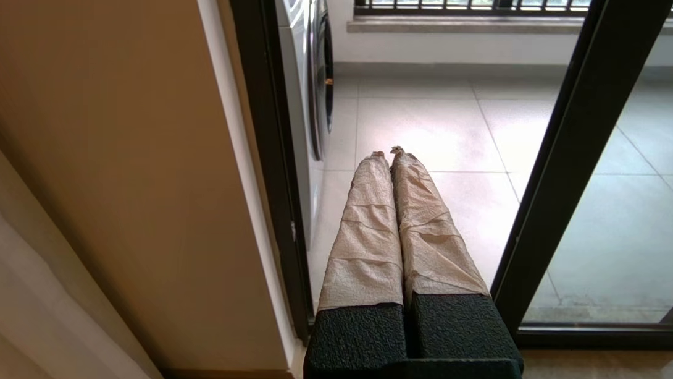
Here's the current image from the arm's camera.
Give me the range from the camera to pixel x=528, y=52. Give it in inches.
82.5 inches

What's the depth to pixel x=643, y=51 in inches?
18.8 inches

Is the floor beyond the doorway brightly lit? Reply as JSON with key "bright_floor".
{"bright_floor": true}

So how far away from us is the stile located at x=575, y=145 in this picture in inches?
22.9 inches

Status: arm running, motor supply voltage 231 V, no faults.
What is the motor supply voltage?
It is 231 V.

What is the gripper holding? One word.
Nothing

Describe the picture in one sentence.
A gripper with two tape-wrapped fingers points through a dark-framed sliding doorway toward a tiled balcony with a front-loading machine on the left and a railing at the back.

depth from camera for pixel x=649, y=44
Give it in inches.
18.5 inches

